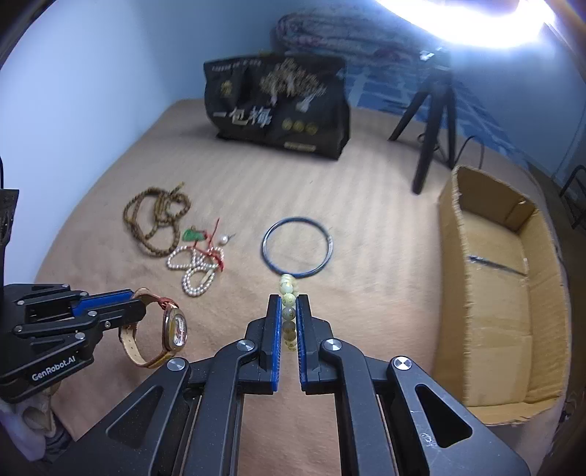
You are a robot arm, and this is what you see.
- Quick sanity check: the point at (x=177, y=202) more than 0.2 m out from the camera? Return JSON.
- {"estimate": true}
- Give the depth of the point at (x=421, y=321) relative to the camera. (Unit: meters) Return JSON.
- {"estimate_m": 0.174}
- Camera-wise, the point at (x=229, y=310) or the point at (x=145, y=78), which is closer? Return JSON.
- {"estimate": "point at (x=229, y=310)"}
- Based on this photo, what's the distance between the point at (x=229, y=310) and the point at (x=426, y=320)? (Unit: meters) Return JSON.
- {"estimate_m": 0.186}
- What is the distance between the camera and the point at (x=323, y=95)? (Unit: meters) Return JSON.
- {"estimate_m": 0.242}
- What is the depth value of the point at (x=416, y=236)? (Unit: meters) Return JSON.
- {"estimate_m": 0.225}
- Depth reading at the point at (x=426, y=320)? (Unit: meters) Return JSON.
- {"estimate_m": 0.173}
